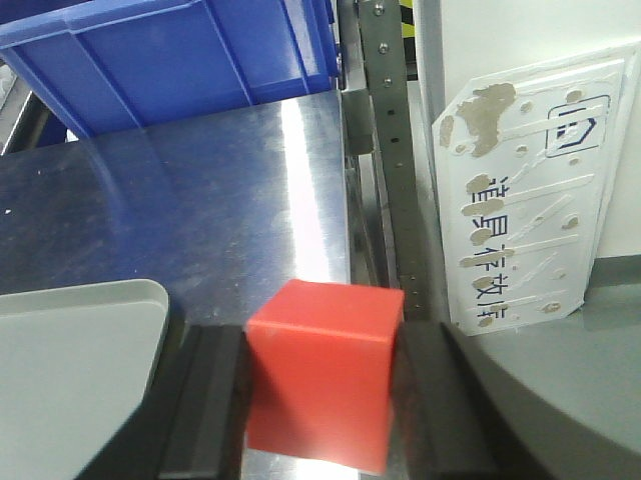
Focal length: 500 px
[INFO] the red block at (323, 400) range from camera: 0.110 m
[INFO] the red block at (323, 400) real width: 0.031 m
